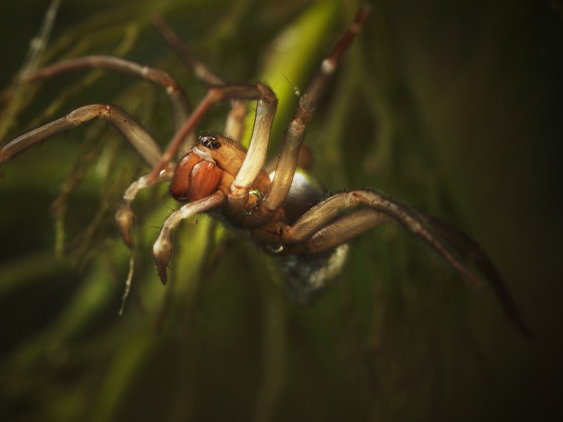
real length of the spider @ (247, 176) (centimeters) = 2.9
range to the spider @ (247, 176) (centimeters) = 2.8
